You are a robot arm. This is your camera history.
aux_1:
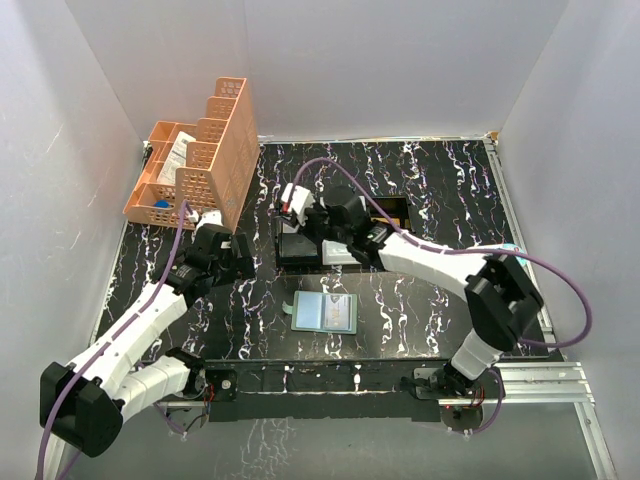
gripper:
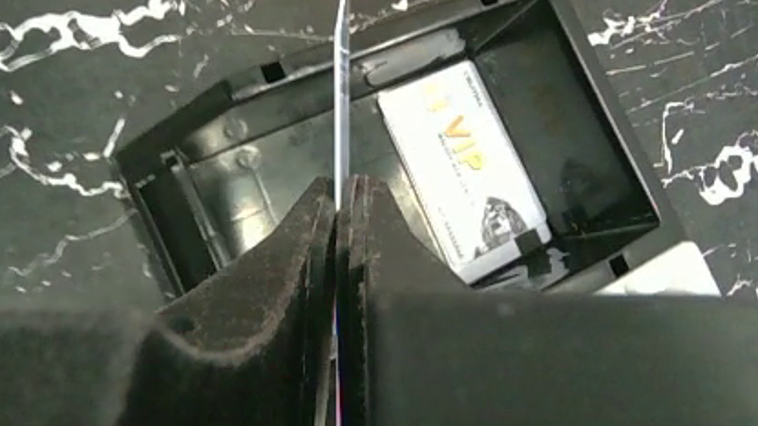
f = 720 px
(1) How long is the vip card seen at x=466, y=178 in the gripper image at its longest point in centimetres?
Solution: 9.3 cm, roughly.
